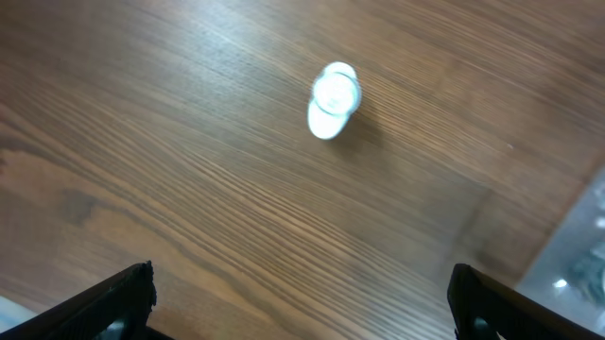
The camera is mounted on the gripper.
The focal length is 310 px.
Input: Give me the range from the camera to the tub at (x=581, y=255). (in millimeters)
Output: 343 mm.
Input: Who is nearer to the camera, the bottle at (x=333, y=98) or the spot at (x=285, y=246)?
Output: The bottle at (x=333, y=98).
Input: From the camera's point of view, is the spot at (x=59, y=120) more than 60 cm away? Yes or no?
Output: No.
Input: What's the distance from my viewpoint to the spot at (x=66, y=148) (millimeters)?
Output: 364 mm.
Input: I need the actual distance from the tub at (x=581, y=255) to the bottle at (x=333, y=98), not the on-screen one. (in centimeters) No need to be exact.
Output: 35 cm.
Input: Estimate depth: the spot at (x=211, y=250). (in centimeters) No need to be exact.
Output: 37 cm.
